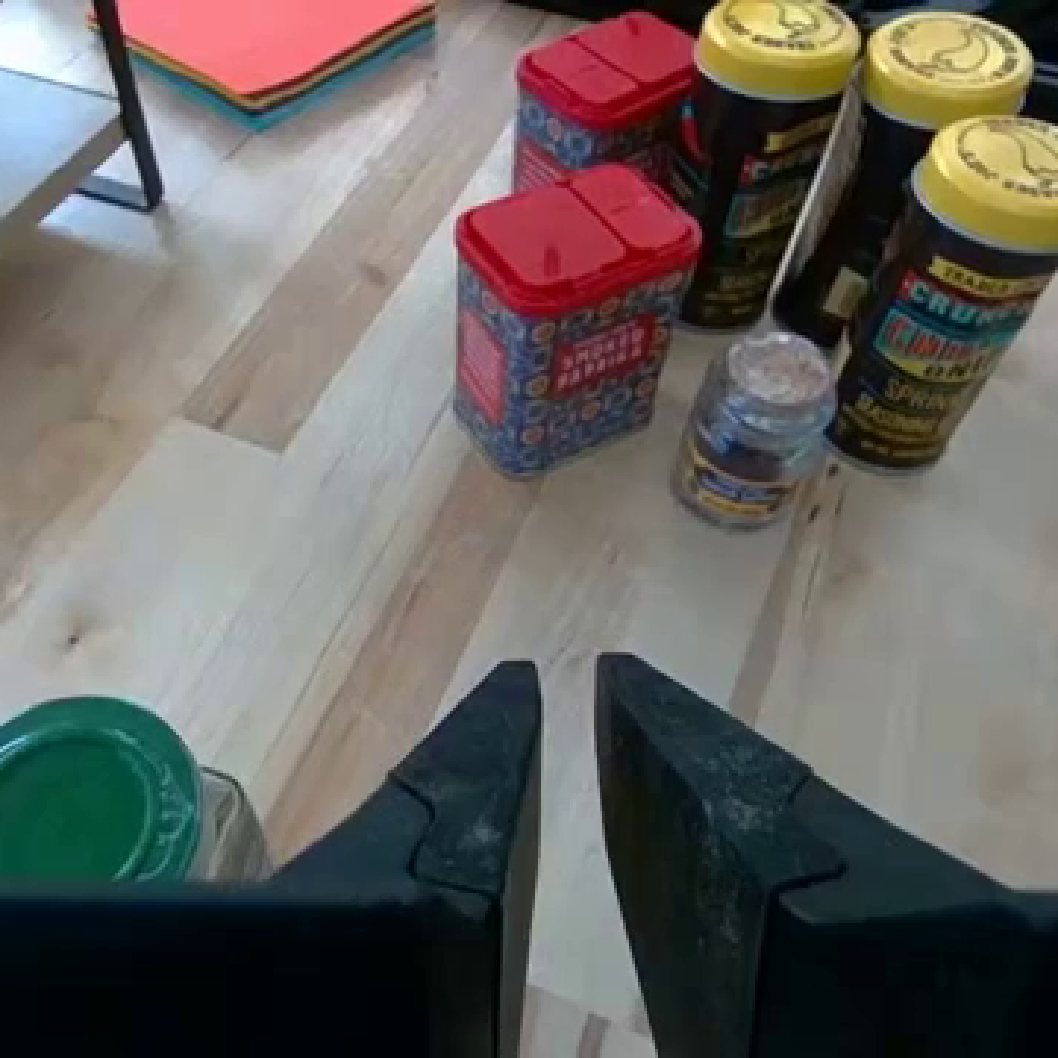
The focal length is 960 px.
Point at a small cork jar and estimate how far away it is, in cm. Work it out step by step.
Pixel: (756, 427)
Edges: (731, 527), (780, 333)
Span in pixels = √((780 - 731)² + (527 - 333)²) = 200 px
True span ≈ 6.4 cm
Distance = focal length · true span / span in pixels = 960 · 6.4 / 200 = 30.7 cm
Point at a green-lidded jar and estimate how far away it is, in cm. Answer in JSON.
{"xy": [66, 809], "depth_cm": 15.2}
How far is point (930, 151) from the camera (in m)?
0.27
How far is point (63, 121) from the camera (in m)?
0.37
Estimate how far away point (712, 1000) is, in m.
0.07
